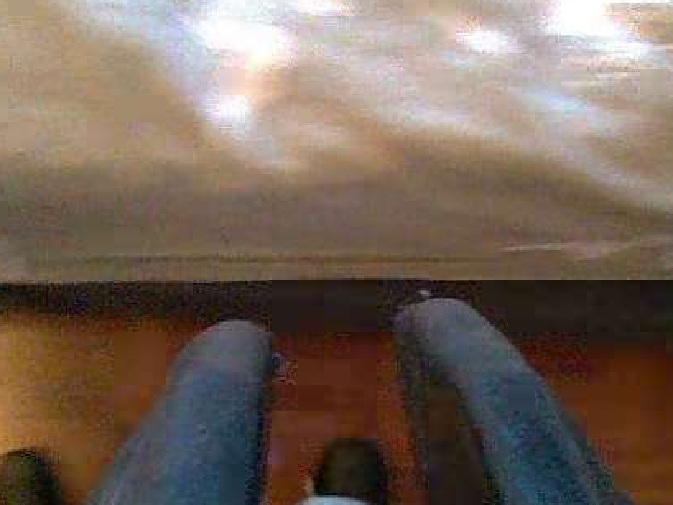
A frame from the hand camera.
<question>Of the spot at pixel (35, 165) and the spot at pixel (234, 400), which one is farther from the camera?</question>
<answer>The spot at pixel (35, 165), it's more distant.</answer>
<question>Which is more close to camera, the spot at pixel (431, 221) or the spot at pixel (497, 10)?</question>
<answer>The spot at pixel (497, 10) is the nearer one.</answer>
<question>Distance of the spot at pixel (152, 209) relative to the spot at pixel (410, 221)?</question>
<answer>Estimated: 12.5 centimetres.</answer>
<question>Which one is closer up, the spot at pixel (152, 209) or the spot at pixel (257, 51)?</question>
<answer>The spot at pixel (257, 51) is nearer the lens.</answer>
